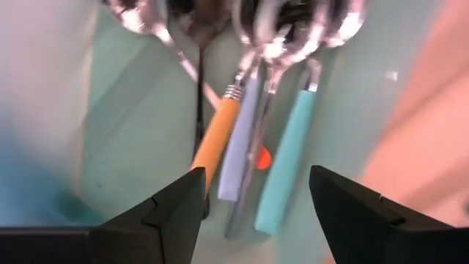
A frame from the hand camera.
Measure how far the metal spoon @ (347, 20) sits above or below the gripper's centerline in the wrist view. In mm, please. Digits only. Positive means up.
Answer:
72
Looking at this frame, should the TCP go left to align with the pale blue handle @ (283, 171)?
Answer:
No.
Identify whether the metal spoon @ (347, 20) is left or right of the gripper in the image.
Answer:
right
